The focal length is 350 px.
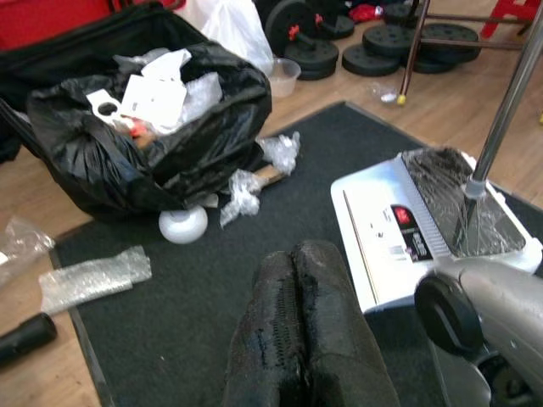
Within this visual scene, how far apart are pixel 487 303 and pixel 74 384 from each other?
64.6cm

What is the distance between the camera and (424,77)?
1243 millimetres

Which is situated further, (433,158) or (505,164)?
(505,164)

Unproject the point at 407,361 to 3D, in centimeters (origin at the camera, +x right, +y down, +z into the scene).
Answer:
(23.1, 28.0, 60.4)

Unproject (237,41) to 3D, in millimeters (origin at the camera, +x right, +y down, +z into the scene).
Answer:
(-138, -564, 1201)

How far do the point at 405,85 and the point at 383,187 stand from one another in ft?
2.031

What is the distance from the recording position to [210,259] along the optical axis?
731 millimetres

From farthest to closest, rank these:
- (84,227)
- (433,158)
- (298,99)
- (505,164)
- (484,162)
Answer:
(298,99) > (505,164) > (84,227) > (433,158) > (484,162)

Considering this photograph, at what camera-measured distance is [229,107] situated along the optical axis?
2.521 feet

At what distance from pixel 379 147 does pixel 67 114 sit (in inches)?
31.54

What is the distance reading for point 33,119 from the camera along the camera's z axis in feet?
2.125

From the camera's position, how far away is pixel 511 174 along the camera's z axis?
92.1 cm

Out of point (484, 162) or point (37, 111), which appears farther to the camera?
point (37, 111)

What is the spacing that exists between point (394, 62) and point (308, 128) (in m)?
0.488

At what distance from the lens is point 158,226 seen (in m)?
0.791

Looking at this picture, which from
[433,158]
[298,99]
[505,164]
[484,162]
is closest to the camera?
[484,162]

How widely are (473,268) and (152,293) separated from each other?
1.866 feet

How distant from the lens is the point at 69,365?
1.994ft

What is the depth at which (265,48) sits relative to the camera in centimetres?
120.9

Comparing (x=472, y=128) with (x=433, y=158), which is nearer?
(x=433, y=158)

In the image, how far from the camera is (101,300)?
68.0 cm

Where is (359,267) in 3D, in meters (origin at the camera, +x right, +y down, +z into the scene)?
(0.141, 0.110, 0.585)

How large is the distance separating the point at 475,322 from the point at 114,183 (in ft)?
1.968
